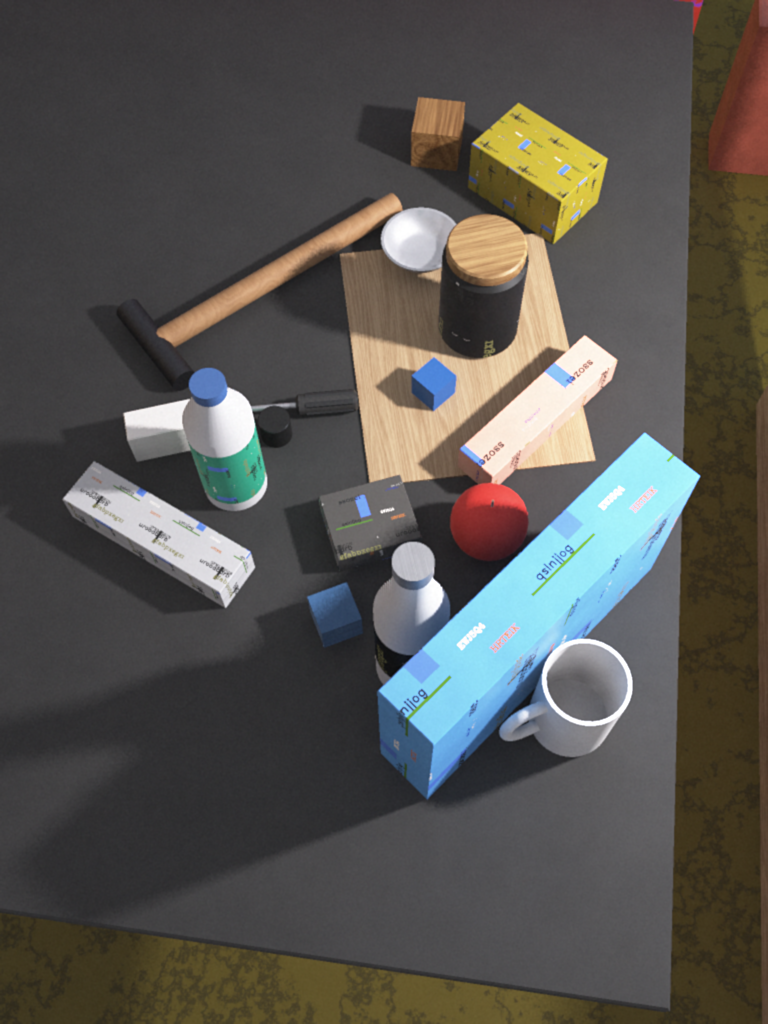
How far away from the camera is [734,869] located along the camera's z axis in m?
1.761

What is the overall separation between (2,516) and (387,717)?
1.501ft

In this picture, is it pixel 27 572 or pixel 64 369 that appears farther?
pixel 64 369

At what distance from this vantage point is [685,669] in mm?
1907

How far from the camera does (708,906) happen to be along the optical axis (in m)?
1.737

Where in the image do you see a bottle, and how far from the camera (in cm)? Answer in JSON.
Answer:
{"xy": [224, 442], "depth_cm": 93.6}

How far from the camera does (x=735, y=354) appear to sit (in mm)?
2189

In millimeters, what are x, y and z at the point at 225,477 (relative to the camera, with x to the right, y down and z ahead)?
(-142, -31, 987)

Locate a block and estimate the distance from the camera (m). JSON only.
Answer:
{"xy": [433, 384], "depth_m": 1.069}

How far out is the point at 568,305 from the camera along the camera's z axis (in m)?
1.149

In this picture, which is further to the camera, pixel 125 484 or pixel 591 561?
pixel 125 484

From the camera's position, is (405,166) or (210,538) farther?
(405,166)

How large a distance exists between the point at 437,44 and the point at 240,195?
321 mm

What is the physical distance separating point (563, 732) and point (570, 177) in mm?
582

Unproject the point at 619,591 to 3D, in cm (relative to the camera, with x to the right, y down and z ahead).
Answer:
(20.5, 6.9, 95.7)

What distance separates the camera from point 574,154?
3.775 feet

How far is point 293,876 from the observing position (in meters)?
0.903

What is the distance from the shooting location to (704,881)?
5.754 ft

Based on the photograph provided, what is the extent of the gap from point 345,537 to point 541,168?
45.0 centimetres
